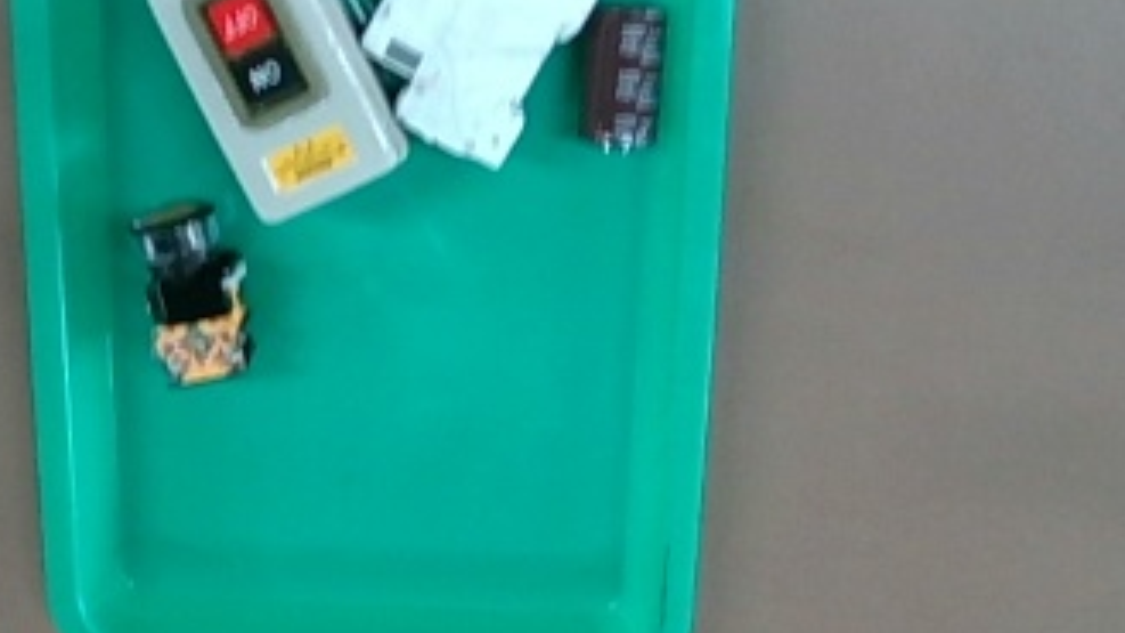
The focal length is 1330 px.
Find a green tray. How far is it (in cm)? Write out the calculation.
Location: (442, 494)
Endpoints: (30, 263), (717, 282)
Span in the image = √((717 - 30)² + (282 - 263)²) = 687 px
Real span ≈ 26.4 cm
Distance = focal length × real span / span in the image = 1330 × 26.4 / 687 = 51.1 cm
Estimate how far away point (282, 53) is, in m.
0.470
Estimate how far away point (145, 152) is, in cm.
52.3
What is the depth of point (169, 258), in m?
0.503
